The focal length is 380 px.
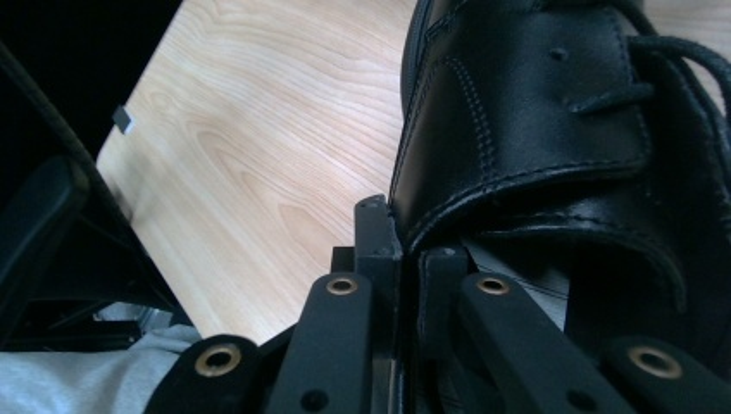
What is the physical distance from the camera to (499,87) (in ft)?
0.284

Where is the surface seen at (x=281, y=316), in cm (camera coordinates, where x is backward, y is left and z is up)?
(-26.9, 6.0, -7.9)

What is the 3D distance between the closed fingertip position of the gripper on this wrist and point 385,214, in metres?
0.017

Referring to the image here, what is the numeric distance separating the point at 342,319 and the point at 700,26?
0.230 metres

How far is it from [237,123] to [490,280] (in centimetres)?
32.2

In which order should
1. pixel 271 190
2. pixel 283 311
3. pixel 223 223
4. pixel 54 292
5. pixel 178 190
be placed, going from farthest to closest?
pixel 54 292, pixel 178 190, pixel 223 223, pixel 271 190, pixel 283 311

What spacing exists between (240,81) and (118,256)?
0.267 metres

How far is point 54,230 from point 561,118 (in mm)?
432

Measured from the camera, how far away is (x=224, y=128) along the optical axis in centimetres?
35.5

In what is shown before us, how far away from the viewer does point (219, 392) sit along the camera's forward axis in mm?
50

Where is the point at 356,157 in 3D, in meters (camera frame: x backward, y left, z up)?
(-0.268, 0.006, 0.035)

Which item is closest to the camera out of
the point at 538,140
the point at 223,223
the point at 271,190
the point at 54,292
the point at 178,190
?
the point at 538,140

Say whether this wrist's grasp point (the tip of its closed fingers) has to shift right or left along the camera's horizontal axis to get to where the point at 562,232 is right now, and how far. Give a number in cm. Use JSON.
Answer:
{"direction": "right", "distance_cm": 3.1}

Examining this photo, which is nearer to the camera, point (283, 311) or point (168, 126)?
point (283, 311)

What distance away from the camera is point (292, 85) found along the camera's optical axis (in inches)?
12.63

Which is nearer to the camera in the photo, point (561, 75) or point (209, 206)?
point (561, 75)

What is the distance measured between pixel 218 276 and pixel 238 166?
97 mm

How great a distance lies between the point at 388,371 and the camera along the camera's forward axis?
0.083 m

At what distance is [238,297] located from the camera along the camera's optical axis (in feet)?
0.970

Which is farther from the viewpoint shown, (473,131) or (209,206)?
(209,206)

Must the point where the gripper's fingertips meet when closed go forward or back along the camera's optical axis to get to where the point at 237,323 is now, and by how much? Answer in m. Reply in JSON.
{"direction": "forward", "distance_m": 0.178}

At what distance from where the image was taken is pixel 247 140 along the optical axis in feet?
1.096

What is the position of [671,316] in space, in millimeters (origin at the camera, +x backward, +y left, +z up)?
(-86, -71, -25)

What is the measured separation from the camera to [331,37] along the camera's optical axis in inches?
12.21

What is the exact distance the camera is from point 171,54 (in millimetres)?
443

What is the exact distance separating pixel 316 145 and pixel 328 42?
9.2cm

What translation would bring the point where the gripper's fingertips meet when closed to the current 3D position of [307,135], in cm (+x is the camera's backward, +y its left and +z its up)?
(-18.5, 5.4, 6.3)
